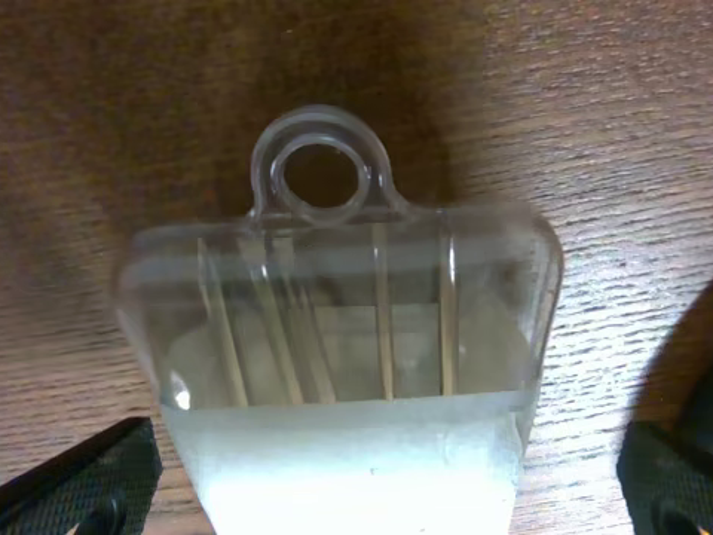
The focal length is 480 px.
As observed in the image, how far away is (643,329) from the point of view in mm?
112

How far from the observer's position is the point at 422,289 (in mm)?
74

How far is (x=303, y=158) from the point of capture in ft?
0.313

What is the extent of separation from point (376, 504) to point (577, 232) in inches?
2.70

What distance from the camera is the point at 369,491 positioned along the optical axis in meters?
0.082

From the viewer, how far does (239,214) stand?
10.0 cm

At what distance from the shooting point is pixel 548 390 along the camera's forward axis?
12.0cm

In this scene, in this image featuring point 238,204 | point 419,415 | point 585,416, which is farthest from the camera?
point 585,416

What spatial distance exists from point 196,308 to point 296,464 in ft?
0.100

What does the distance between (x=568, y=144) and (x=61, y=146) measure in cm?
9.9

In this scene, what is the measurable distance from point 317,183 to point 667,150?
0.236ft

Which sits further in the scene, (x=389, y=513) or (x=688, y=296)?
(x=688, y=296)

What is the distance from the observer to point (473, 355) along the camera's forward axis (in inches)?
2.87

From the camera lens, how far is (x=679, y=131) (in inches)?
3.66

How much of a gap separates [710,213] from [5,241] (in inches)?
5.91

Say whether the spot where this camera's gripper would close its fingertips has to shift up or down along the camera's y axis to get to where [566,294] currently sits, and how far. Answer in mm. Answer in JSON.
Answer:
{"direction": "up", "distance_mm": 28}

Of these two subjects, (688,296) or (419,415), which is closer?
(419,415)

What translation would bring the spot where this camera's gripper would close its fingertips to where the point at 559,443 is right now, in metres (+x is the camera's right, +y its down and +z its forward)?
(0.050, 0.013, 0.033)

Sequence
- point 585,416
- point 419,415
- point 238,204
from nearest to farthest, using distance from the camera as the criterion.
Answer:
point 419,415
point 238,204
point 585,416

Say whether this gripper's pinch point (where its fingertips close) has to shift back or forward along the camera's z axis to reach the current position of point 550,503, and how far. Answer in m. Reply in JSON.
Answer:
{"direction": "forward", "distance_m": 0.042}

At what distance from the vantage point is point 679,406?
12.3cm

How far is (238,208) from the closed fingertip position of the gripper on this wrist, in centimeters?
5.5

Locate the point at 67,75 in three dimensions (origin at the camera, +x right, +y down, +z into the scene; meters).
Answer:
(-0.052, -0.035, 0.090)

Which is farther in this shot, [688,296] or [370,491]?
[688,296]

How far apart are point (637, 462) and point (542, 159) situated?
6.1cm

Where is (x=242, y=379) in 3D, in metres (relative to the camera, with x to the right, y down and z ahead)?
(-0.018, 0.018, 0.077)

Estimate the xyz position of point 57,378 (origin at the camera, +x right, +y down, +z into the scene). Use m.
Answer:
(-0.071, 0.026, 0.118)
